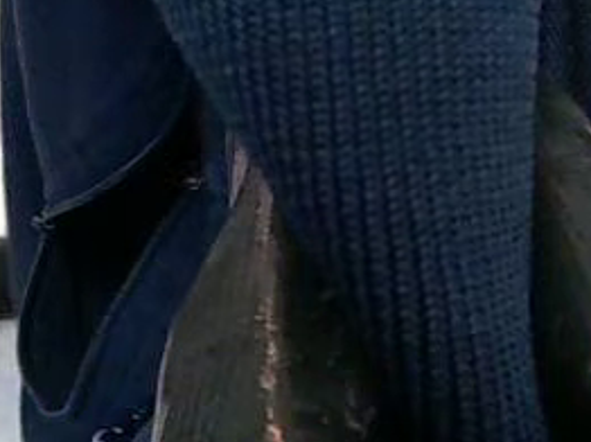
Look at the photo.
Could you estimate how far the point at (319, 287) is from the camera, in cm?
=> 6
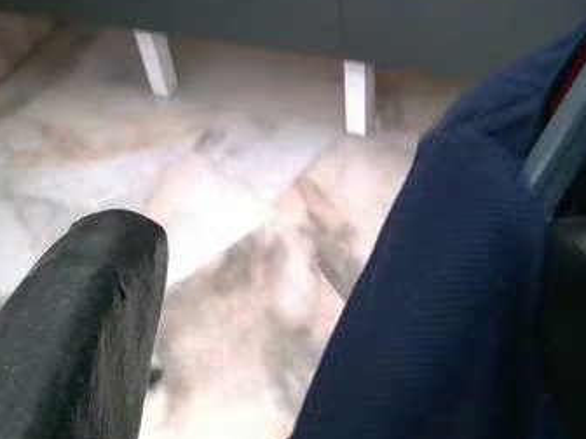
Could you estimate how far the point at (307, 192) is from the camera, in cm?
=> 105
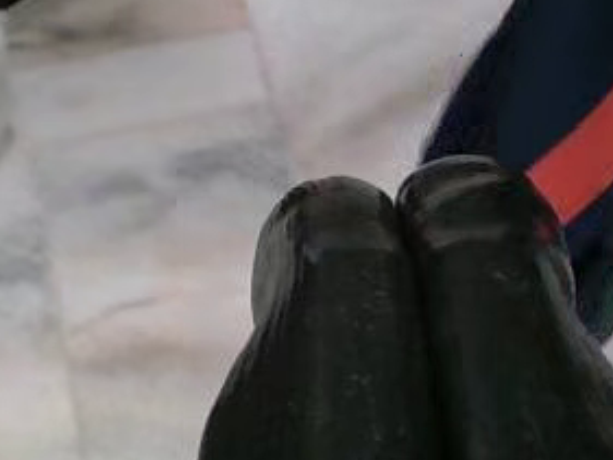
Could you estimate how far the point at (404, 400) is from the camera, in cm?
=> 6
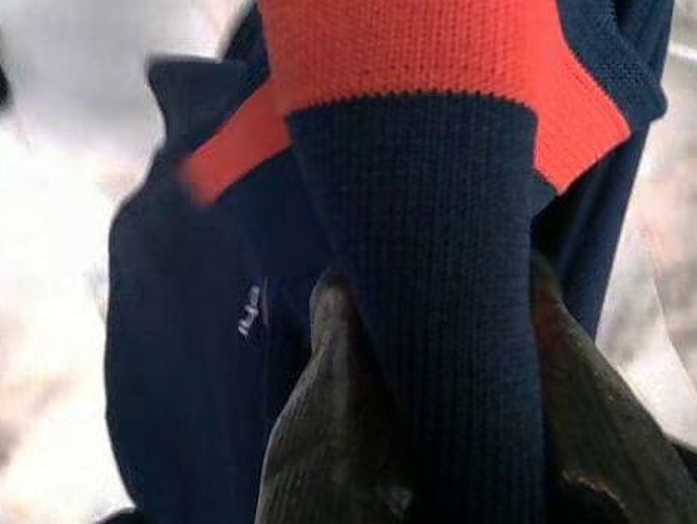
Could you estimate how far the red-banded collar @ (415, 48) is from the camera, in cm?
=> 6
